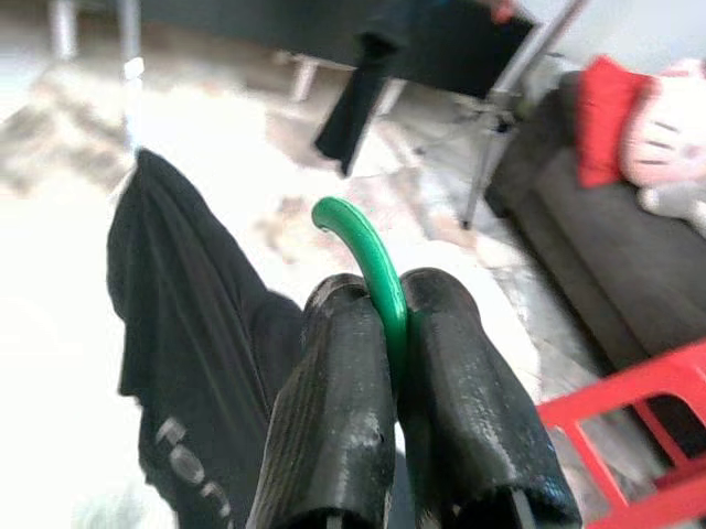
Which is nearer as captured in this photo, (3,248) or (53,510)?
(53,510)

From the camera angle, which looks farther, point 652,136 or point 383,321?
point 652,136

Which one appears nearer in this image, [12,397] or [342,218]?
[342,218]

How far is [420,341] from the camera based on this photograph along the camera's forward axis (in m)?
0.069

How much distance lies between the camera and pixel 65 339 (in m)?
0.847

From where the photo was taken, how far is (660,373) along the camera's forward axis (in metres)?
0.943

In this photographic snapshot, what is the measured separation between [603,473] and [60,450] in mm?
1097

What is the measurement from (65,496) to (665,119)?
1.598 metres

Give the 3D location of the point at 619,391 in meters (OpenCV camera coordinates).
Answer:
(0.590, 0.292, 1.000)

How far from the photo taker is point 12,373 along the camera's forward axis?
0.785 metres

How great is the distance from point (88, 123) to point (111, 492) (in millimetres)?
928

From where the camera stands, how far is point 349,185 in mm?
1437

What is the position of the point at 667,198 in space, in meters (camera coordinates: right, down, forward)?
(0.861, -0.176, 1.232)

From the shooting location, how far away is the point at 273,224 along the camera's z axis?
1206 millimetres

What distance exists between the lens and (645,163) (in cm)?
125.4

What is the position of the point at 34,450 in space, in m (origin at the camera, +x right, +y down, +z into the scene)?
(-0.530, 0.310, 0.731)

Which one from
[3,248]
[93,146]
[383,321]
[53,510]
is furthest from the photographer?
[93,146]

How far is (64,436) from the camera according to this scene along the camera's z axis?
0.756 metres

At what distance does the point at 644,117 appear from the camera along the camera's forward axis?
1253 mm

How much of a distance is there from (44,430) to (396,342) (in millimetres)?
903

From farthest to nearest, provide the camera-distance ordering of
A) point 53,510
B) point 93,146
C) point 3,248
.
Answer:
point 93,146 → point 3,248 → point 53,510

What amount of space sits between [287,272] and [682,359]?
88.4cm
